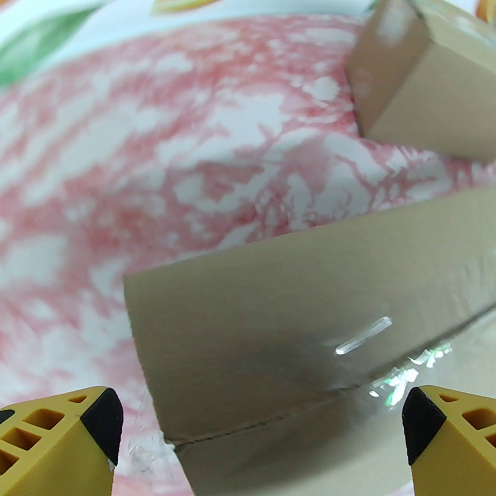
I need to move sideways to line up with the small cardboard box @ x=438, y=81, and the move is 18.1 centimetres to the right.
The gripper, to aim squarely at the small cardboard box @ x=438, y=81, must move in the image up.
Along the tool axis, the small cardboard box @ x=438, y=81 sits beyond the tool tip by 21.6 centimetres.
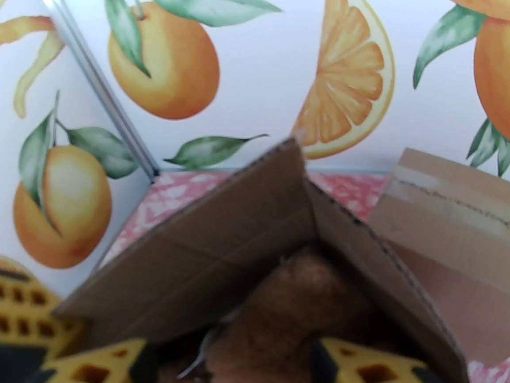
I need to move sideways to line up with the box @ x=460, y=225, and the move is 19.1 centimetres to the right.
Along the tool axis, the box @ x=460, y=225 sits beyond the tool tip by 10.7 centimetres.
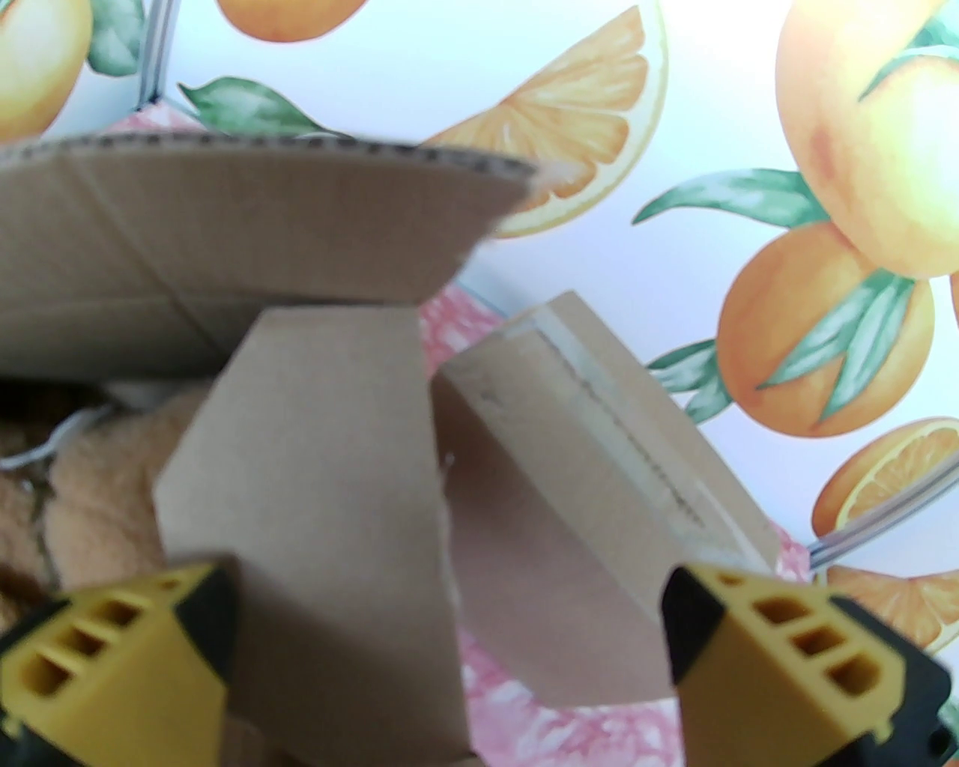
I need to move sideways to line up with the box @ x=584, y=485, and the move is 6.0 centimetres to the right.
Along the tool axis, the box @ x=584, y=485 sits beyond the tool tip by 11.1 centimetres.
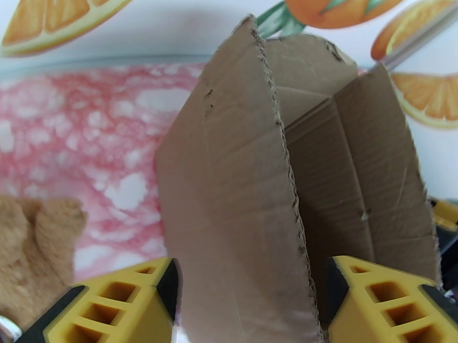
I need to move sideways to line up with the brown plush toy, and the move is 18.1 centimetres to the left.
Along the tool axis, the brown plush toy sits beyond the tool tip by 6.0 centimetres.
